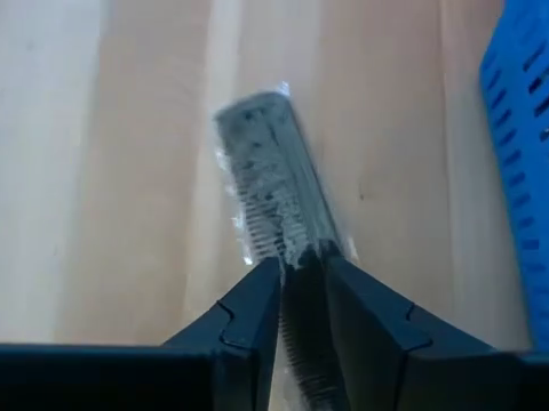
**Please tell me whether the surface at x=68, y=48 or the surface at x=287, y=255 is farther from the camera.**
surface at x=68, y=48

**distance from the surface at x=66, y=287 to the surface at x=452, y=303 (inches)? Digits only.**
5.4

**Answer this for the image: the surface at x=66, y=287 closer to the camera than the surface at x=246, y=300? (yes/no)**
No.

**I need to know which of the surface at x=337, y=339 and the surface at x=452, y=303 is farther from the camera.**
surface at x=452, y=303

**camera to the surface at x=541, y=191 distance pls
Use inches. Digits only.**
4.1

